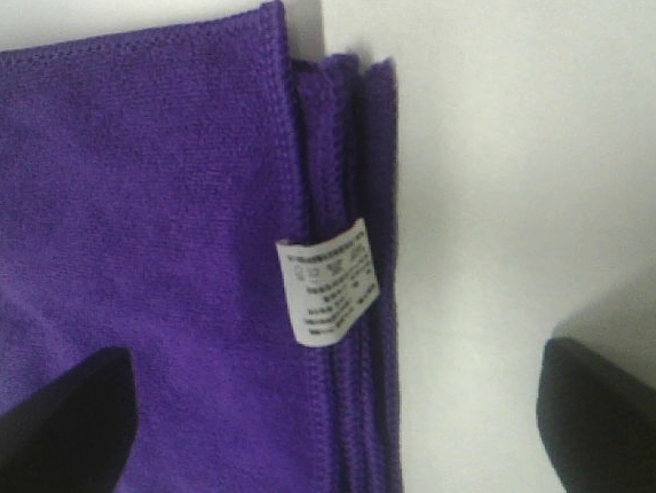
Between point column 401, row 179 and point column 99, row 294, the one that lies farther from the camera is point column 99, row 294.
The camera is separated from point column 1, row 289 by 0.191 m.
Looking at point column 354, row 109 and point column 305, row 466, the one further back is point column 305, row 466.
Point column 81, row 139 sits 0.152 m from the camera.
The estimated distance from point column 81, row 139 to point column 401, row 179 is 0.088 m.
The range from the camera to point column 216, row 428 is 0.162 m.
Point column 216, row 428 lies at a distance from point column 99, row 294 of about 0.051 m.
